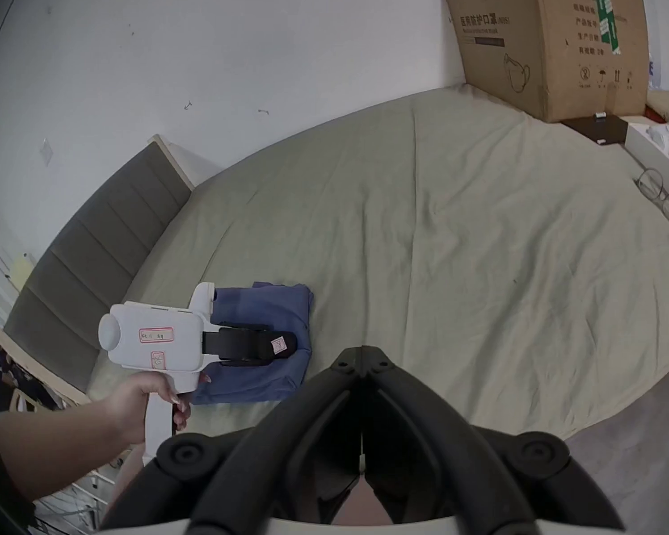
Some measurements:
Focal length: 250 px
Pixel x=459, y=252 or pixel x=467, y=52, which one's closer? pixel x=459, y=252
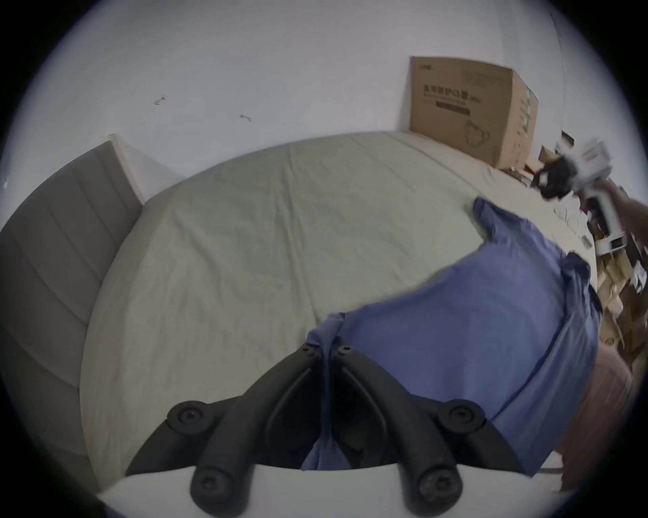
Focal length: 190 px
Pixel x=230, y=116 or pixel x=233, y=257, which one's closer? pixel x=233, y=257
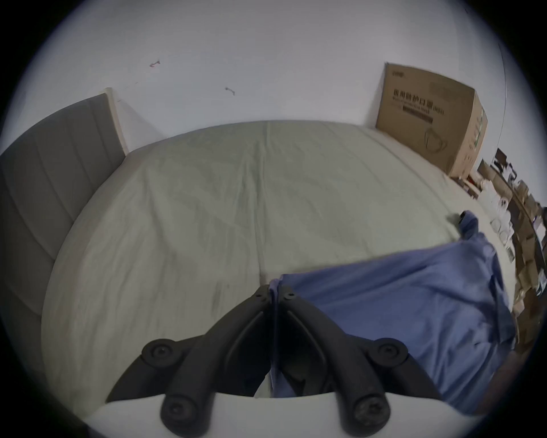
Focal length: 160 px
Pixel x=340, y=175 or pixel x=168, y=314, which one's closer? pixel x=168, y=314
